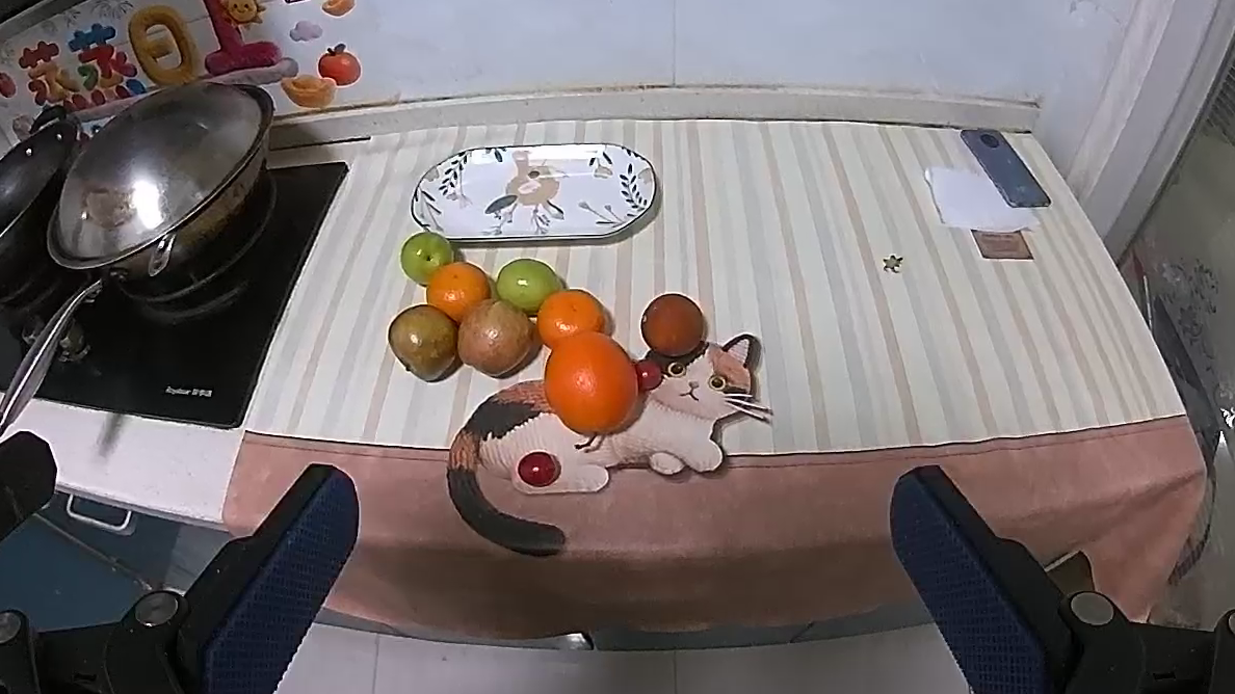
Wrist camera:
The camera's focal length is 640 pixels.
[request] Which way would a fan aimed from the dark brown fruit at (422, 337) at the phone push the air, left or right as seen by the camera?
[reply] right
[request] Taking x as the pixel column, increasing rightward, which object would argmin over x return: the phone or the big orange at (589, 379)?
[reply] the big orange
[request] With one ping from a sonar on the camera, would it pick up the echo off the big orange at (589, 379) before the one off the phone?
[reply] yes
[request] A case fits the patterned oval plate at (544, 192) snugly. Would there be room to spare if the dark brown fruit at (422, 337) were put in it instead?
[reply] yes
